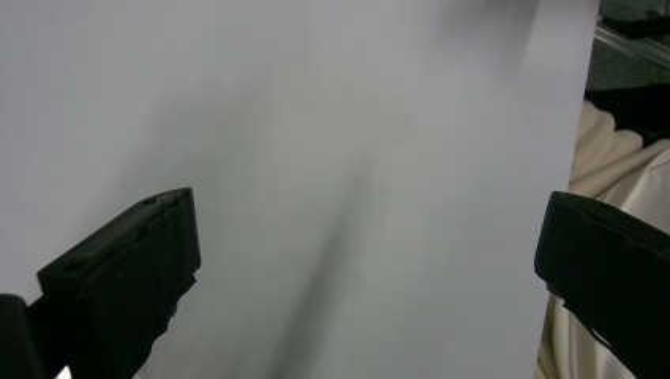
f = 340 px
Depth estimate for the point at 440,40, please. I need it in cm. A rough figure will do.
24 cm

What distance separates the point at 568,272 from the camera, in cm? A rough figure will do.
8 cm

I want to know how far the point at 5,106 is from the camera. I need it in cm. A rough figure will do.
19 cm

